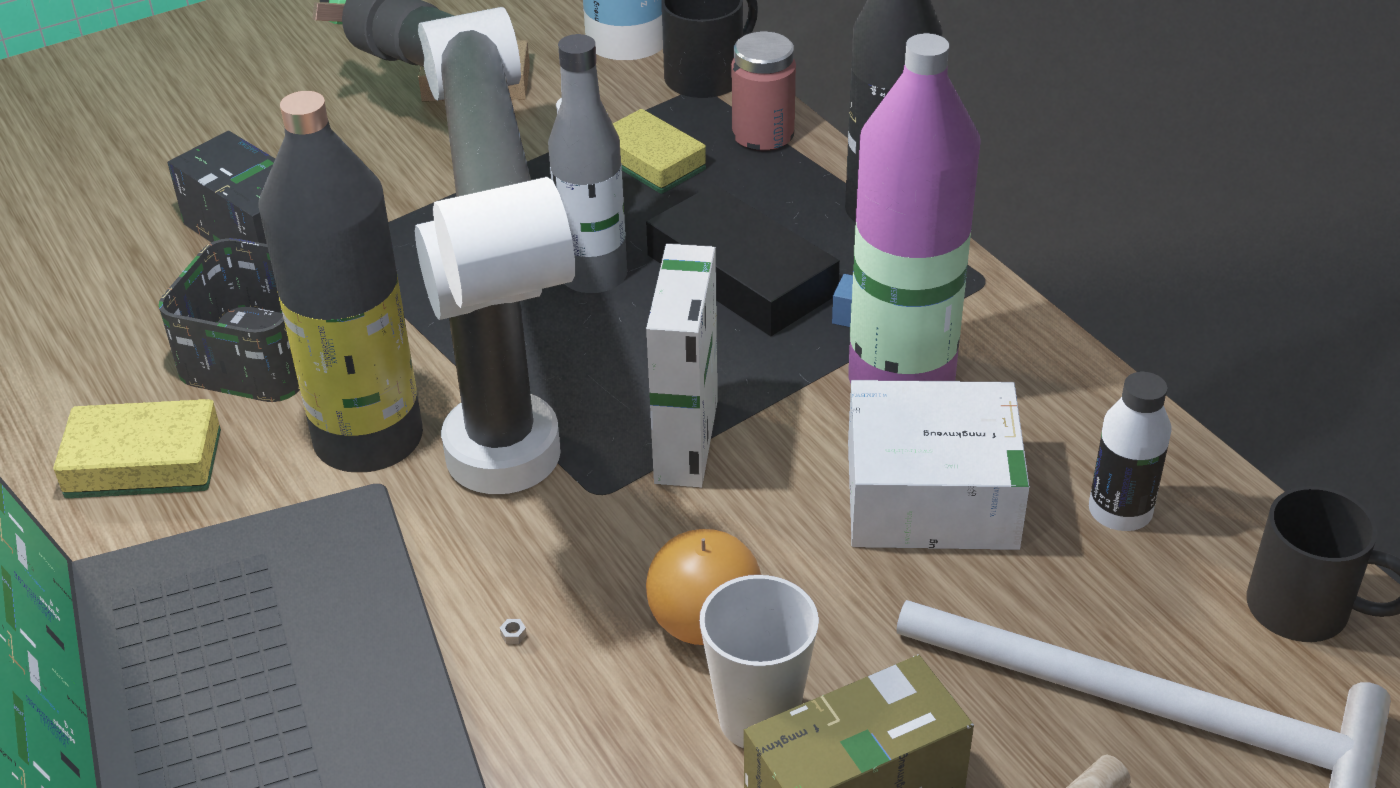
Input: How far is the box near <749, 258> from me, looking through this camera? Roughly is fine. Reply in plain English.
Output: That's 1.5 meters.
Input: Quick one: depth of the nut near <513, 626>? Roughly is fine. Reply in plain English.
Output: Roughly 1.2 meters.
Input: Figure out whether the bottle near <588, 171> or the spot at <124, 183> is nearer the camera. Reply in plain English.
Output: The bottle near <588, 171>.
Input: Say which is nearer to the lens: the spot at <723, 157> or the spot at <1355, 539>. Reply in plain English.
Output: That's the spot at <1355, 539>.
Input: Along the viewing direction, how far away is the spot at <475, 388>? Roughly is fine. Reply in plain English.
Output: Roughly 1.3 meters.
